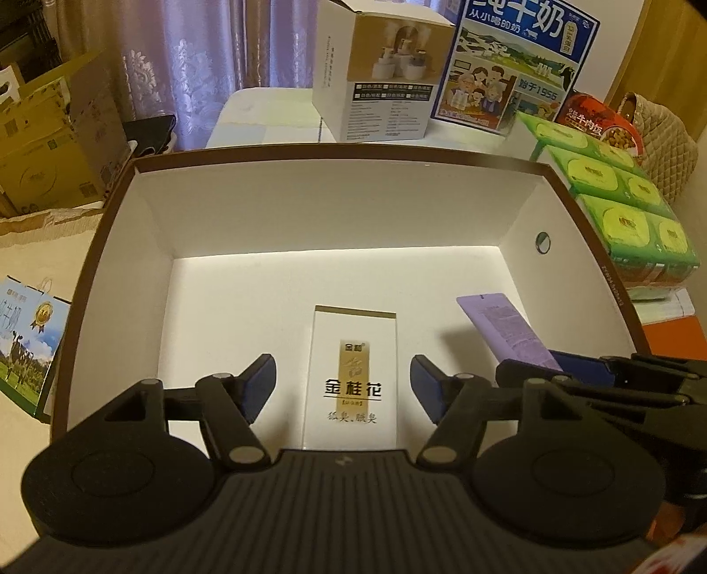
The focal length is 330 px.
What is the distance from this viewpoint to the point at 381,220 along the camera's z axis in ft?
0.914

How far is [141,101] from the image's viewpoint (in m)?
1.149

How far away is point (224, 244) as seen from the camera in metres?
0.277

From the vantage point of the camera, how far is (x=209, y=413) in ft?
0.247

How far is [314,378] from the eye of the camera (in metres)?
0.205

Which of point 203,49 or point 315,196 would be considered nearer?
point 315,196

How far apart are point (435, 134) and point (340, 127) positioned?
0.162m

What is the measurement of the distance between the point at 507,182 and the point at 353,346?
19.0cm

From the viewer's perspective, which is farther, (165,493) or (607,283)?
(607,283)

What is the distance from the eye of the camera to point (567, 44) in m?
0.316

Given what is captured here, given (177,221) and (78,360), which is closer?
(78,360)

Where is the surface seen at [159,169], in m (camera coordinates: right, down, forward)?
(-0.131, -0.079, 0.198)

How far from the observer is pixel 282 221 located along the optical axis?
265mm

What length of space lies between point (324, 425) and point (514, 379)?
0.374 feet

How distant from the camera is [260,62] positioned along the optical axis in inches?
41.57

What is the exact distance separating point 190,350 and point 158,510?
0.221 meters

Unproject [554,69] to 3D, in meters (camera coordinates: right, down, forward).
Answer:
(0.331, -0.332, 0.360)
